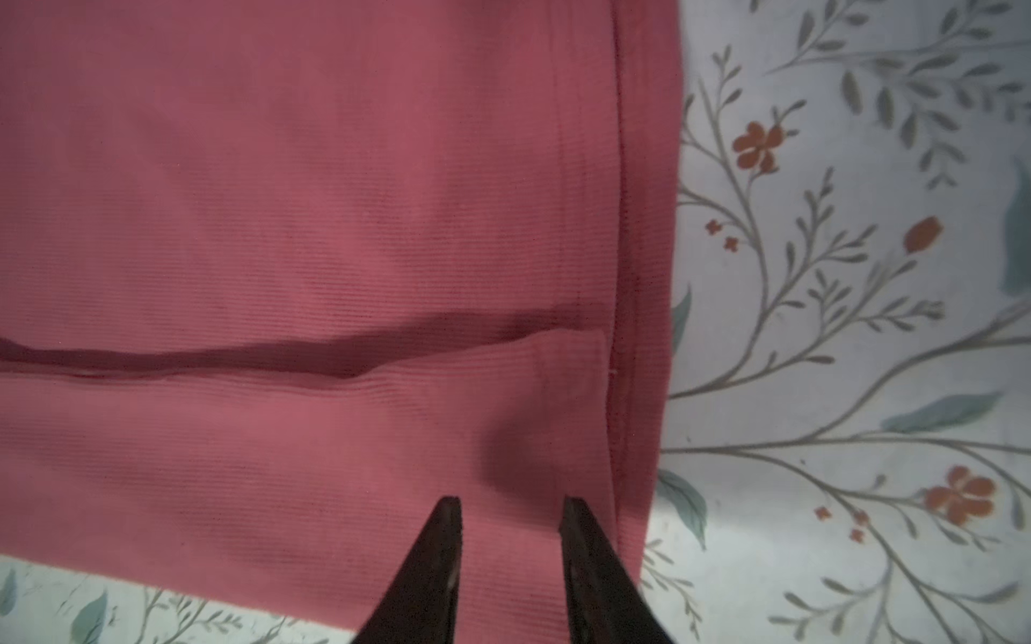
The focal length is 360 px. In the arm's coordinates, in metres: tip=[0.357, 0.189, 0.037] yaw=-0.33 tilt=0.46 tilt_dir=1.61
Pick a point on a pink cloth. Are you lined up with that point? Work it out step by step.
Pink cloth: pixel (338, 211)
Going straight down, the gripper lands at: (517, 488)
Offset right in the image ≈ -0.053 m
Offset up in the image ≈ 0.078 m
Image right, in the arm's axes = (cos(yaw), sin(yaw)) = (cos(-0.33), sin(-0.33)) = (0.946, -0.324)
Image up, in the arm's axes = (-sin(yaw), cos(yaw)) = (0.324, 0.946)
Move = offset right * image right + offset up * image up = -0.053 * (0.946, -0.324) + 0.078 * (0.324, 0.946) = (-0.025, 0.091) m
Goal = tip + move = (0.357, 0.189) + (-0.025, 0.091) = (0.332, 0.280) m
Length of the move = sqrt((-0.025)^2 + 0.091^2) = 0.094 m
Lined up (within 0.02 m)? 0.094 >= 0.02, so no
